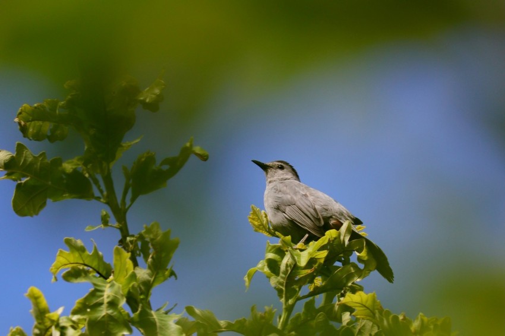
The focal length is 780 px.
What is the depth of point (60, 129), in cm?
48.6
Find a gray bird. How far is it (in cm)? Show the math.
Location: (308, 211)
Opposite edges: (252, 161), (393, 275)
Size in pixels = √((393 - 252)² + (275 - 161)²) = 181 px
Physical size ≈ 20.5 cm
Depth = focal length · physical size / size in pixels = 780 · 20.5 / 181 = 88.3 cm
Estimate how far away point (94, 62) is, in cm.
36.3
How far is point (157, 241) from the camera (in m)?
0.472
